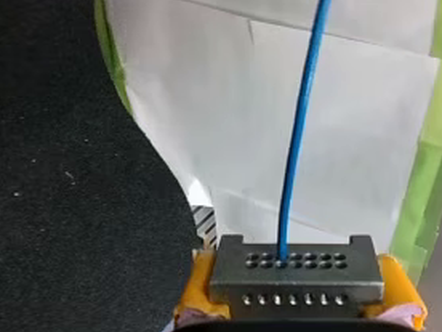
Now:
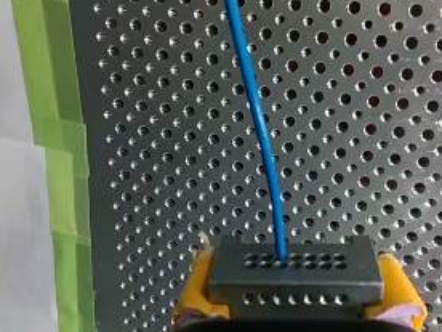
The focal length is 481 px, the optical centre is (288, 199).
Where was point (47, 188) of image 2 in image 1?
[428, 100]
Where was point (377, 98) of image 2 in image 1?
out of view
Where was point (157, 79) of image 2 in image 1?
out of view
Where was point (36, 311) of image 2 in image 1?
[375, 211]
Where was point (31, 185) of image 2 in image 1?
[410, 96]
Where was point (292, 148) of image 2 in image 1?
out of view
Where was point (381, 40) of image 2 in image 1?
out of view
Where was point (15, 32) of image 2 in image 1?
out of view
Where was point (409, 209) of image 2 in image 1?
out of view
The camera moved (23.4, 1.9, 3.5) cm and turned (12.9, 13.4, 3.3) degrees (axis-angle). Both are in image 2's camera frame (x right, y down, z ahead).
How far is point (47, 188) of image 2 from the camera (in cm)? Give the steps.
Same point in image 1: (428, 100)
Lens distortion: small
Corrected for the turn = (428, 100) rotated by (-12.9, -13.4, -3.3) degrees = (307, 207)
Shift in x = 307 - 47 = 260 px
Pixels from centre = 307 - 288 = 19 px
Depth = (focal length * move right - pixels from centre * move ahead) / shift = (481 * 23.4 - 19 * 3.5) / 260 = (11255.4 - 66.5) / 260 = 11188.9 / 260 = 43.0 cm
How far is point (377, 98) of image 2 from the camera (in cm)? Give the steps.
Same point in image 1: out of view, so can't triangulate
Depth by eye ~ 34.4 cm
